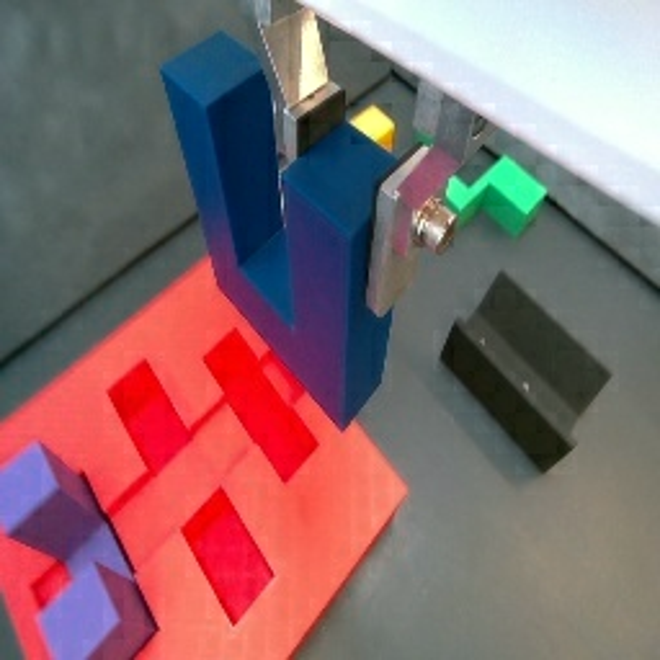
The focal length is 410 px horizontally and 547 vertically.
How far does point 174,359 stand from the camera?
325 millimetres

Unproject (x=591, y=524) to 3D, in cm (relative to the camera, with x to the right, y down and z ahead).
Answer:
(22.8, 12.2, 33.8)

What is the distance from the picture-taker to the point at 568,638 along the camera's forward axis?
11.91 inches

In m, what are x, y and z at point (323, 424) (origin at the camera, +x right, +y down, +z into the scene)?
(0.001, 0.052, 0.308)

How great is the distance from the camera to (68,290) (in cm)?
39.3

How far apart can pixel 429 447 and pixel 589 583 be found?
145mm

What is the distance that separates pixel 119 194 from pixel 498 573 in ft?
1.435

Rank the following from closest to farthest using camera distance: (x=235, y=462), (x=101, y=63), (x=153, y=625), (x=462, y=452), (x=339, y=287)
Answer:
(x=339, y=287)
(x=153, y=625)
(x=235, y=462)
(x=462, y=452)
(x=101, y=63)

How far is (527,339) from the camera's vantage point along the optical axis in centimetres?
39.0

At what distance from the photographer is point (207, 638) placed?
24.8cm

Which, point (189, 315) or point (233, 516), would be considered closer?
point (233, 516)

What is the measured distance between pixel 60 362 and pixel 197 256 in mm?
152

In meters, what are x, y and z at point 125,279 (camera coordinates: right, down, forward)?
(-0.207, -0.042, 0.422)

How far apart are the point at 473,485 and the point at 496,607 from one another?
0.233 feet

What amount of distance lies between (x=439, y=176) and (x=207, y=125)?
0.092 meters

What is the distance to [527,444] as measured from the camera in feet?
1.162

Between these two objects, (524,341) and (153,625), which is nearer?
(153,625)

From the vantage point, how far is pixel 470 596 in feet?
1.023

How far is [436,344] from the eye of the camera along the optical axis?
15.96 inches

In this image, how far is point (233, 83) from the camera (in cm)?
15.7

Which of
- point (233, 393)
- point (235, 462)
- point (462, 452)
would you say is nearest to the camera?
point (235, 462)

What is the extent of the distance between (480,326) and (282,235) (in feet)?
0.876

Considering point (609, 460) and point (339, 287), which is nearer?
point (339, 287)
